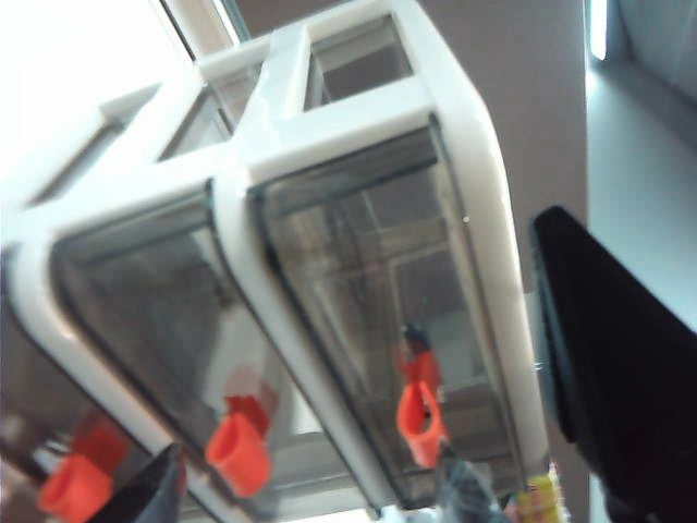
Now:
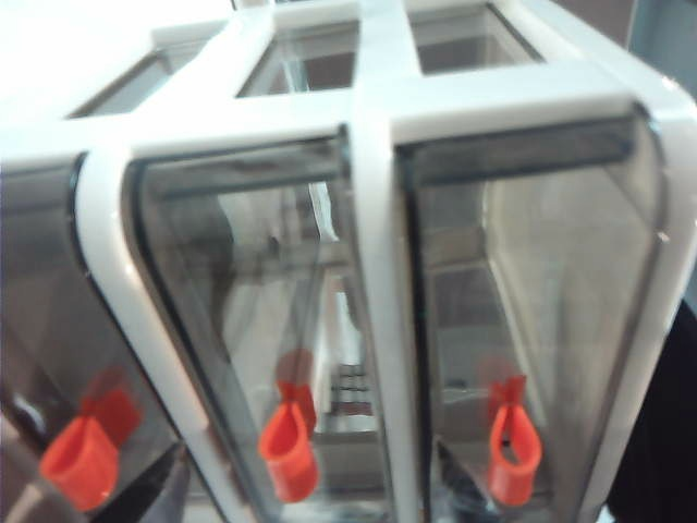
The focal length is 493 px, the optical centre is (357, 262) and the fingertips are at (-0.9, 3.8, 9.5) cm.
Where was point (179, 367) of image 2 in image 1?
[132, 400]
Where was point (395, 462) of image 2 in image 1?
[345, 451]
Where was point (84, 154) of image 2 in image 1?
[16, 245]
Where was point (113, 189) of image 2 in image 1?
[39, 268]
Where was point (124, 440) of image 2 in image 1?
[115, 469]
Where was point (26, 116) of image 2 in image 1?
out of view
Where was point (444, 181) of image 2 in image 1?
[294, 210]
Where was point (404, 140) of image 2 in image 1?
[255, 182]
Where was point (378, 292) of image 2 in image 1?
[262, 309]
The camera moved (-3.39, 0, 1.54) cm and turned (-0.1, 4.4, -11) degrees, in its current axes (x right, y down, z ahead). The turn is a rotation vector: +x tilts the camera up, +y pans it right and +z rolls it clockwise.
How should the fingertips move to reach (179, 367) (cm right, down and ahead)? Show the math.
Same point in image 1: (132, 400)
Lens distortion: small
With the camera's turn undone = (132, 400) rotated by (0.1, -4.4, 11) degrees = (61, 354)
Disparity in x = 61 − 179 = -118 px
Pixels from centre = 61 − 357 = -296 px
Depth = (focal length × move right − pixels from centre × move ahead) ÷ disparity = (493 × (-3.39) − (-296) × 1.54) ÷ (-118) = (-1671.27 − (-455.84)) ÷ (-118) = -1215.43 ÷ (-118) = 10.3 cm
Right of the camera = (x − centre x) × depth ÷ focal length = (179 − 357) × 10.3 ÷ 493 = -3.7 cm
Down from the camera = (y − centre y) × depth ÷ focal length = (367 − 262) × 10.3 ÷ 493 = 2.2 cm
Offset = (right, down, depth) − fingertips = (-3.7, 2.2, 10.3) − (-0.9, 3.8, 9.5) = (-2.8, -1.6, 0.8) cm
Is that point where the fingertips would close? maybe
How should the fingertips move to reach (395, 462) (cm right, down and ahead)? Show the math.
Same point in image 1: (345, 451)
Lens distortion: small
With the camera's turn undone = (345, 451) rotated by (0.1, -4.4, 11) degrees = (271, 442)
Disparity in x = 271 − 395 = -124 px
Pixels from centre = 271 − 357 = -86 px
Depth = (focal length × move right − pixels from centre × move ahead) ÷ disparity = (493 × (-3.39) − (-86) × 1.54) ÷ (-124) = (-1671.27 − (-132.44)) ÷ (-124) = -1538.83 ÷ (-124) = 12.4 cm
Right of the camera = (x − centre x) × depth ÷ focal length = (395 − 357) × 12.4 ÷ 493 = 1.0 cm
Down from the camera = (y − centre y) × depth ÷ focal length = (462 − 262) × 12.4 ÷ 493 = 5.0 cm
Offset = (right, down, depth) − fingertips = (1.0, 5.0, 12.4) − (-0.9, 3.8, 9.5) = (1.9, 1.2, 2.9) cm
Is that point where the fingertips would close? no
